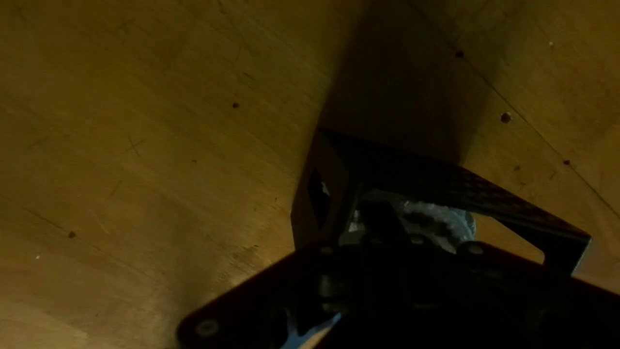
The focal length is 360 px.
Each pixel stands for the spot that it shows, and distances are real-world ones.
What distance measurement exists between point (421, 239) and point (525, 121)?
234mm

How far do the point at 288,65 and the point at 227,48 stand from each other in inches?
1.80

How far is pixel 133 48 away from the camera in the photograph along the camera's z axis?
0.830 feet

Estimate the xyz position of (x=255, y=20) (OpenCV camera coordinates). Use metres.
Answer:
(-0.040, -0.113, 0.255)

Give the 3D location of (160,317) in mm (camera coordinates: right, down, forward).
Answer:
(-137, 127, 323)

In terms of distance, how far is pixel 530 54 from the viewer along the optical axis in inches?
11.19

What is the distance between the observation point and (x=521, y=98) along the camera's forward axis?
29.5cm

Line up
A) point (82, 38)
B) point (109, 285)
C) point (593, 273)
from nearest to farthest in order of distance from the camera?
point (82, 38)
point (109, 285)
point (593, 273)

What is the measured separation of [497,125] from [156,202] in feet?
0.953

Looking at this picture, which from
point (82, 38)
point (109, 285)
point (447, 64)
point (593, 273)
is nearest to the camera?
point (82, 38)

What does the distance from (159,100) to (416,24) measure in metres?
0.201

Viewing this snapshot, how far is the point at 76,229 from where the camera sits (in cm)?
29.0

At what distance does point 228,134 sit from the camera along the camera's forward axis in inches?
10.96

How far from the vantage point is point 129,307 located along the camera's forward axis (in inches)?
12.45

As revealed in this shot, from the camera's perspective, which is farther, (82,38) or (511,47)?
(511,47)

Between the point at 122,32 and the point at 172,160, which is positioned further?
the point at 172,160

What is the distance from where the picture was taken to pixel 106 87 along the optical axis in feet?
0.850

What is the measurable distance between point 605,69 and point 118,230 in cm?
42.4

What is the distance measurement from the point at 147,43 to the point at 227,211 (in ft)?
0.456

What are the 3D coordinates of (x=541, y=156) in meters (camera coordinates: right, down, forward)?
(0.203, -0.018, 0.314)

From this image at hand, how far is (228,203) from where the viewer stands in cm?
29.6

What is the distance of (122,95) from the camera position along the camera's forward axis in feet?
0.859

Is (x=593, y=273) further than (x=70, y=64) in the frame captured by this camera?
Yes
